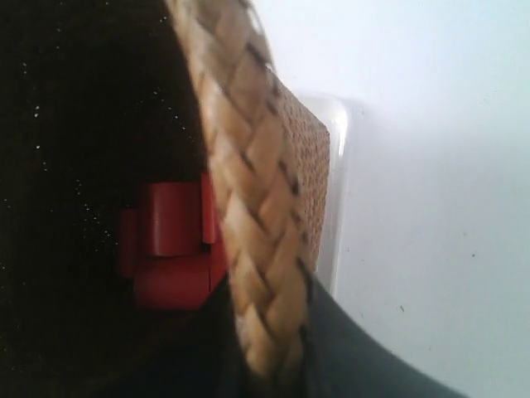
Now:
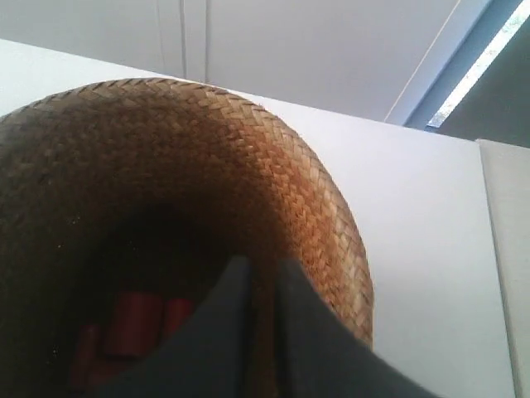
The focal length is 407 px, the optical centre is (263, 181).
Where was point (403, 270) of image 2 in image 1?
[518, 130]
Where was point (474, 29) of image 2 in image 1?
out of view
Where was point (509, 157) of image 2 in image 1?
out of view
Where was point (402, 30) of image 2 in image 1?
out of view
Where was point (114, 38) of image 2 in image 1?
out of view
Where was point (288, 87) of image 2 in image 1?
out of view
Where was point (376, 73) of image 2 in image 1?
out of view
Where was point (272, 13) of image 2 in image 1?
out of view
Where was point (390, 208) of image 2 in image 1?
[505, 51]
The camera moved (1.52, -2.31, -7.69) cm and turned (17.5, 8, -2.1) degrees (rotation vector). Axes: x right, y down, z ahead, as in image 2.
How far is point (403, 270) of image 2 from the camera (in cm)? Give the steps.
In image 1: (518, 130)
Lens distortion: small
Without the rotation = (518, 130) rotated by (-17.5, -8, 2.1) degrees = (446, 263)
Parallax in x = 446 - 403 = 43 px
Pixels from centre = 446 - 263 = 183 px
Depth = (focal length * move right - pixels from centre * move ahead) / parallax = (407 * 1.52 - 183 * (-7.69)) / 43 = (618.64 - (-1407.27)) / 43 = 2025.91 / 43 = 47.1 cm
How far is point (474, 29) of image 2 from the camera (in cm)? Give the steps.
In image 1: out of view, so can't triangulate
Depth by eye: about 85.4 cm
